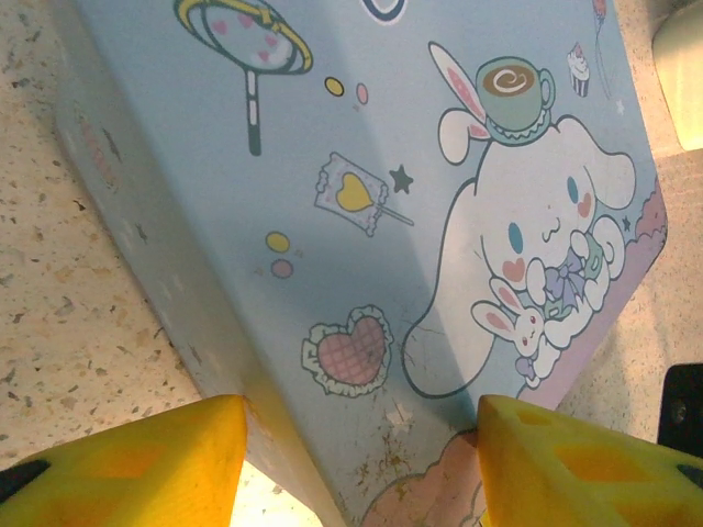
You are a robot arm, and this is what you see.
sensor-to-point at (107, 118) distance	7.1 cm
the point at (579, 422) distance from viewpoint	7.6 cm
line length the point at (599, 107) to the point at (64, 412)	17.8 cm
